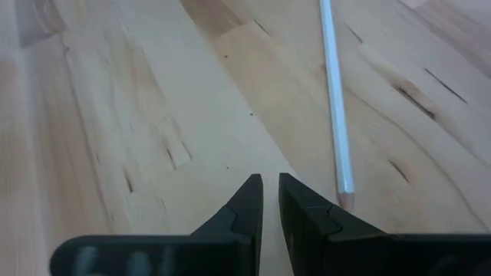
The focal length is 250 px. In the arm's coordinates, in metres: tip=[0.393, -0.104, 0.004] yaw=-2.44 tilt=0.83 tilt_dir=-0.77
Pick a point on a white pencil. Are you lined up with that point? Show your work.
White pencil: pixel (335, 100)
Where the gripper would land if lowered vertically: (271, 191)
Offset right in the image ≈ 0.039 m
Offset up in the image ≈ 0.051 m
Image right, in the arm's axes = (cos(yaw), sin(yaw)) = (cos(-2.44), sin(-2.44)) = (-0.764, -0.645)
Image up, in the arm's axes = (-sin(yaw), cos(yaw)) = (0.645, -0.764)
Move = offset right × image right + offset up × image up = 0.039 × (-0.764, -0.645) + 0.051 × (0.645, -0.764) = (0.003, -0.064) m
Goal = tip + move = (0.393, -0.104) + (0.003, -0.064) = (0.396, -0.168) m
Length of the move = √(0.003² + (-0.064)²) = 0.064 m
Lined up (within 0.02 m)? 0.064 ≥ 0.02, so no
